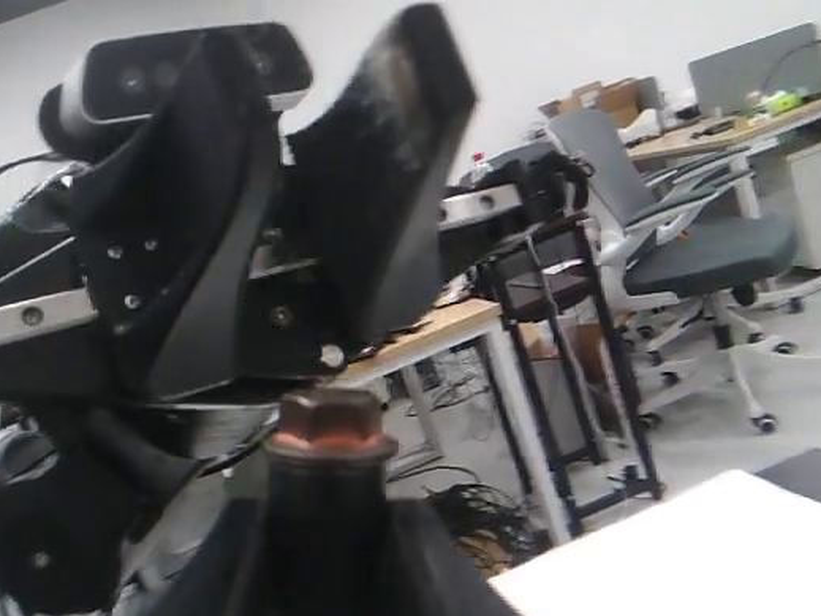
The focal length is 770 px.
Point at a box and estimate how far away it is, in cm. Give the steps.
Position in the image: (609, 94)
Endpoints: (551, 102), (638, 102)
Apparent span = 638 - 551 = 87 px
Physical span: about 45.6 cm
Depth = focal length * physical span / apparent span = 770 * 45.6 / 87 = 403.6 cm
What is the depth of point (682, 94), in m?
4.29
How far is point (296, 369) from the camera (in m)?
0.21
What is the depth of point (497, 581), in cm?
74.1
